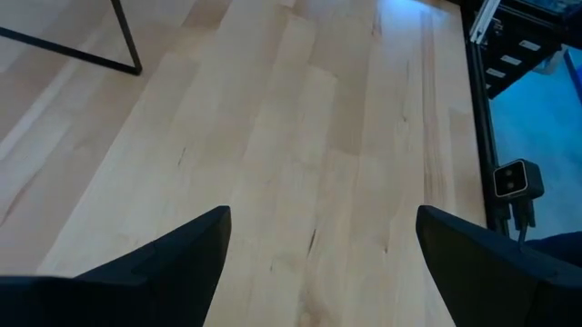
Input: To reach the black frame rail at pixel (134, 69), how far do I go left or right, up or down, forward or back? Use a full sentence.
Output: For the tool tip to get to the black frame rail at pixel (134, 69), move it 20.8 cm to the left, 4.5 cm up and 28.3 cm forward.
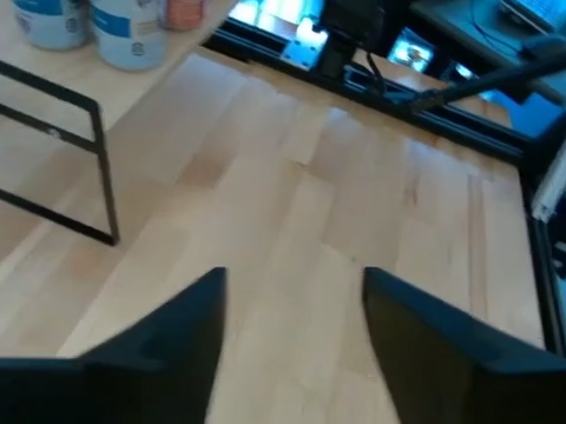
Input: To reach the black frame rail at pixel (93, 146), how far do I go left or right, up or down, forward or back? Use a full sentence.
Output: For the tool tip to get to the black frame rail at pixel (93, 146), move it 13.2 cm to the left, 0.8 cm up and 18.3 cm forward.
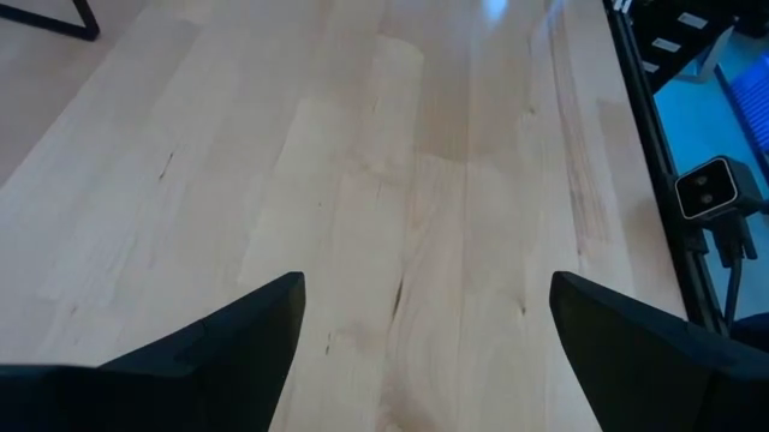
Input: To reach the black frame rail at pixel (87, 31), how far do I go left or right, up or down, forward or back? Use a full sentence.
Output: For the tool tip to get to the black frame rail at pixel (87, 31), move it 23.3 cm to the left, 8.9 cm up and 21.6 cm forward.
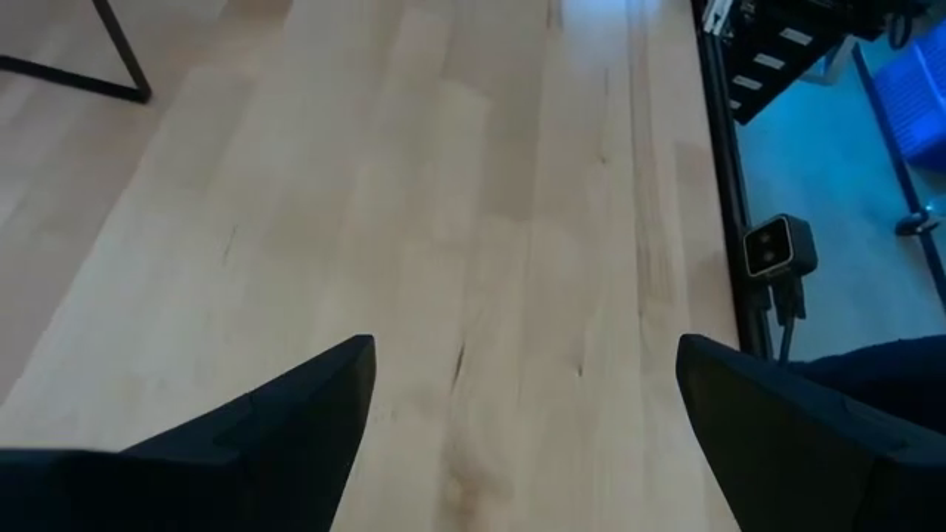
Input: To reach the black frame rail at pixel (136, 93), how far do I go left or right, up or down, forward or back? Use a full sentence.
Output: For the tool tip to get to the black frame rail at pixel (136, 93), move it 25.6 cm to the left, 5.9 cm up and 26.5 cm forward.
